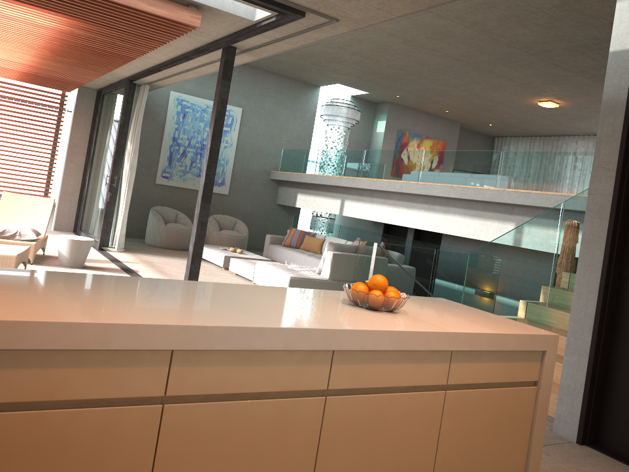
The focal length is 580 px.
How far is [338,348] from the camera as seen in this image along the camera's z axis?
7.07 feet

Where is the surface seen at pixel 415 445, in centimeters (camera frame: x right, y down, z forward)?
(41, 86, 245)

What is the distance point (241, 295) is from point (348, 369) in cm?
57

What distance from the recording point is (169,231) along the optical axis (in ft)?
37.3

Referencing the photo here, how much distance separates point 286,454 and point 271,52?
203 inches

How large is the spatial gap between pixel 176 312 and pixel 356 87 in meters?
12.5

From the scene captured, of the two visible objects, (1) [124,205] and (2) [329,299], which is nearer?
(2) [329,299]

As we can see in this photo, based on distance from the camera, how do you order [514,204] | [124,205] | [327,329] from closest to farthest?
[327,329] → [514,204] → [124,205]

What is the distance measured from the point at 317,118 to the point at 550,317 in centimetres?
988

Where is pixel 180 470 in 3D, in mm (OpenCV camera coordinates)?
(-428, 743, 1908)

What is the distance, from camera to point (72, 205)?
11736 mm

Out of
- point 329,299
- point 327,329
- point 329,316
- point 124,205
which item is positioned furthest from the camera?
point 124,205

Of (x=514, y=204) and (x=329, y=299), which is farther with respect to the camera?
(x=514, y=204)

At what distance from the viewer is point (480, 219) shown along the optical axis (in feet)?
28.5

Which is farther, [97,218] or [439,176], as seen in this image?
[97,218]

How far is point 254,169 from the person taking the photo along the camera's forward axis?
1375 cm

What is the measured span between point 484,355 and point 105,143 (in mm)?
9311

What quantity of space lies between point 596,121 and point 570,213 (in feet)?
28.0

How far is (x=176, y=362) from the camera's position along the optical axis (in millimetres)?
1849

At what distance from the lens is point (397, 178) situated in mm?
10282

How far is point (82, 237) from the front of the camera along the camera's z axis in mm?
7988

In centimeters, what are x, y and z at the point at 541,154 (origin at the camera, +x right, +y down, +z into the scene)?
(309, -111, 778)

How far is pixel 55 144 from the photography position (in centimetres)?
1149
